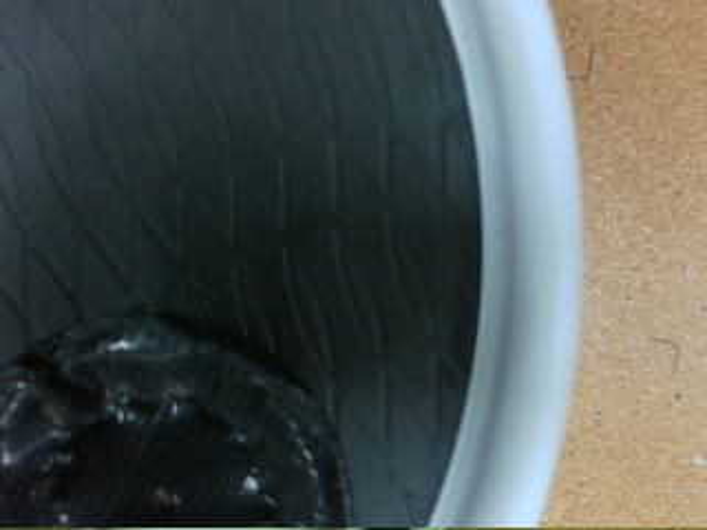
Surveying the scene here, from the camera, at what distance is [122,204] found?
0.413 feet

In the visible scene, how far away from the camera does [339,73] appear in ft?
0.415

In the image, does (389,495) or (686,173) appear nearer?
(389,495)

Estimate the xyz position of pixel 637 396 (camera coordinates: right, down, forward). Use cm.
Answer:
(12.4, 6.0, 30.9)

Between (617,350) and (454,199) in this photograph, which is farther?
(617,350)

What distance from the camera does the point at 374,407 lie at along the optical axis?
0.415 feet

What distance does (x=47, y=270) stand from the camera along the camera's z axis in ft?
0.412

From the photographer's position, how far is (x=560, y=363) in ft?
0.379

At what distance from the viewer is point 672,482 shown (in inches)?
12.25

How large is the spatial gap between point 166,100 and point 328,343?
0.054 metres

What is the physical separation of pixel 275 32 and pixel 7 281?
68mm

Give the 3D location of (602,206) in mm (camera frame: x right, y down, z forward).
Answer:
(107, -26, 306)

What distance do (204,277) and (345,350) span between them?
0.097ft

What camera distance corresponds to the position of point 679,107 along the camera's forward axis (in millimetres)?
307

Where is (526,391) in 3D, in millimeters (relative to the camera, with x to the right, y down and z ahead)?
(28, 22, 117)

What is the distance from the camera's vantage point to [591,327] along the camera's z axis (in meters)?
0.307

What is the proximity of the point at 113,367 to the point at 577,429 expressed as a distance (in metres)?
0.262

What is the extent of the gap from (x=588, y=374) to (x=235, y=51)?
0.779 ft

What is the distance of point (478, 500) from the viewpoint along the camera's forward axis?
0.119 meters

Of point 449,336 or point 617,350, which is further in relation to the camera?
point 617,350
